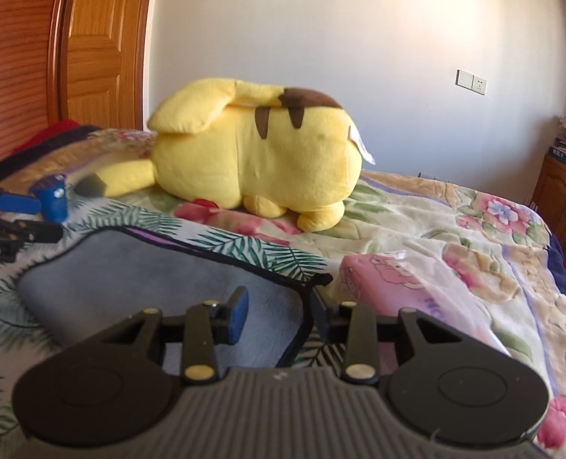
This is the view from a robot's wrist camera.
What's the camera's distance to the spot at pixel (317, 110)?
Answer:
406 millimeters
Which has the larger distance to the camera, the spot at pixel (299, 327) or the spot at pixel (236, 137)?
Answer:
the spot at pixel (236, 137)
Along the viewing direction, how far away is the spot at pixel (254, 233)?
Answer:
401 millimeters
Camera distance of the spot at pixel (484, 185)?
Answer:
1183 millimeters
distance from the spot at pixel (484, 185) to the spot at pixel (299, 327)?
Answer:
1475 millimeters
